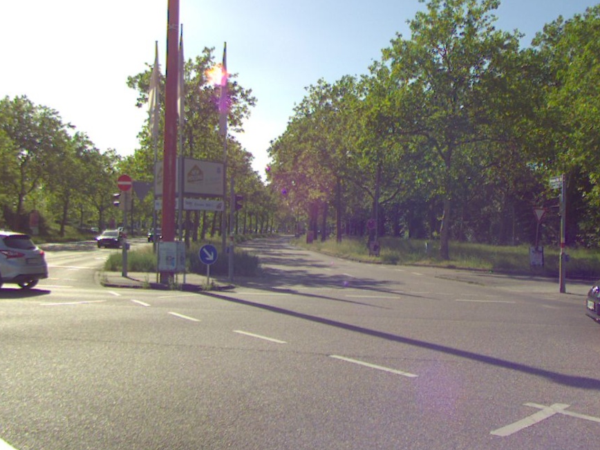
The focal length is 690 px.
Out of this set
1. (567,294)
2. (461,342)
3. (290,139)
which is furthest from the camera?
(290,139)

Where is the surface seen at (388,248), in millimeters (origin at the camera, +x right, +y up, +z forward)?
(6198, -1572, 47648)

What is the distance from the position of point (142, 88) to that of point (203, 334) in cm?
2830

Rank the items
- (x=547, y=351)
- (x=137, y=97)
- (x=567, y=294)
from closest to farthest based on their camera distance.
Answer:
(x=547, y=351), (x=567, y=294), (x=137, y=97)

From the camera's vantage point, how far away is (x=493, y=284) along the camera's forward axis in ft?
72.9

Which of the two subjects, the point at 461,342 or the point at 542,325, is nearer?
the point at 461,342

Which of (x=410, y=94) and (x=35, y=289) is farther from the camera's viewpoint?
(x=410, y=94)

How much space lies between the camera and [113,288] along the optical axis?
18722 millimetres

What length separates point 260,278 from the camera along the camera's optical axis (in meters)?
23.3

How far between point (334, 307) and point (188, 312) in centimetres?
312

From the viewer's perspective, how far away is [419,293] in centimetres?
1820

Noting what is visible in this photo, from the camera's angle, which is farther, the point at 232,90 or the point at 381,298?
the point at 232,90

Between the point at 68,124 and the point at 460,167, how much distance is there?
4335cm

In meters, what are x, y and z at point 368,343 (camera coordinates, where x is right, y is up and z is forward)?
(0.93, -1.54, 9.24)

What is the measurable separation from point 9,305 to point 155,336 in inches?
216

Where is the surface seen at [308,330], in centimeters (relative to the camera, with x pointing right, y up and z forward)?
(14, -156, 1057)

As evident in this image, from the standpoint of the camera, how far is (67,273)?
24.1m

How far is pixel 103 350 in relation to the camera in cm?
838

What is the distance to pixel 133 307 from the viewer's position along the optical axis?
1341 centimetres

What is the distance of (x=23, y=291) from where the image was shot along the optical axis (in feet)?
55.4

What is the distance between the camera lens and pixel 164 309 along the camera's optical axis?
1328 centimetres

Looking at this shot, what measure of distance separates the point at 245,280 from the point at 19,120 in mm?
50104

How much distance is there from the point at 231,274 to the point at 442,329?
1312cm
